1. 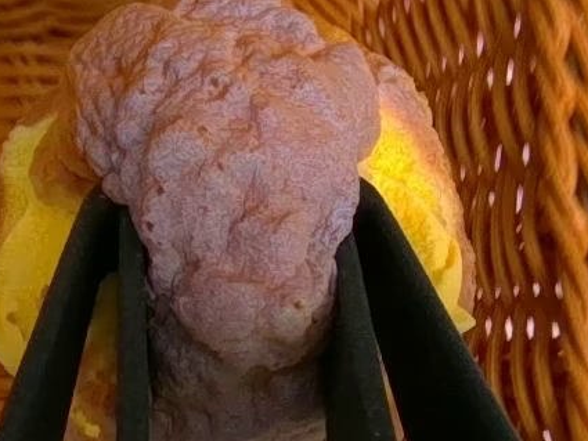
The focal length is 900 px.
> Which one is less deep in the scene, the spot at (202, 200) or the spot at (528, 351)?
the spot at (202, 200)
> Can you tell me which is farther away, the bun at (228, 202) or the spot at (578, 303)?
the spot at (578, 303)
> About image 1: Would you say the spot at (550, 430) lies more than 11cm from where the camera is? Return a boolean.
true
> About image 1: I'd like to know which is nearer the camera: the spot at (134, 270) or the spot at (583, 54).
the spot at (134, 270)
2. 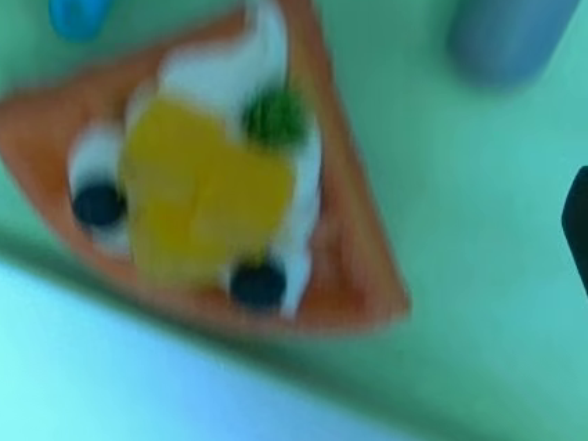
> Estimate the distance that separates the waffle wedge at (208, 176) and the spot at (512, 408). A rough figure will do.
11cm
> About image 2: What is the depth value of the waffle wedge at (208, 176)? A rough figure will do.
20cm
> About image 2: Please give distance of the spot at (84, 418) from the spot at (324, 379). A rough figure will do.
7cm
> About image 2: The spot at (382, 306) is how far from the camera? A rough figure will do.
21cm
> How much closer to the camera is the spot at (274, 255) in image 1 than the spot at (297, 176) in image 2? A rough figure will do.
8cm
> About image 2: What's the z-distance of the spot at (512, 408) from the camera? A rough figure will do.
24cm
